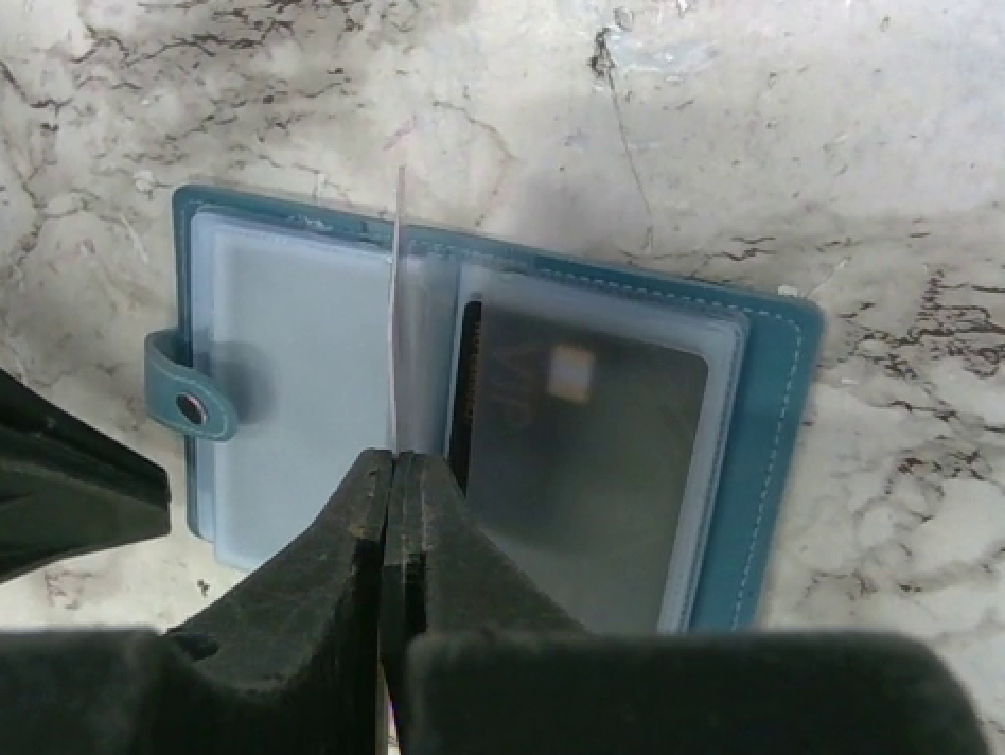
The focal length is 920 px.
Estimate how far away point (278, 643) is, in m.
0.074
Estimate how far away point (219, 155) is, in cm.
23.5
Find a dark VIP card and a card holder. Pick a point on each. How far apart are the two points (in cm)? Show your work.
Dark VIP card: pixel (577, 397), depth ~ 19.1 cm
Card holder: pixel (651, 361), depth ~ 18.3 cm
Gap across the image ~ 1.5 cm
Depth gap = 19.1 - 18.3 = 0.8 cm
Straight-line distance = sqrt(gap across the image**2 + depth gap**2) = sqrt(1.5**2 + 0.8**2) = 1.7 cm
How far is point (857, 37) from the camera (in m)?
0.159
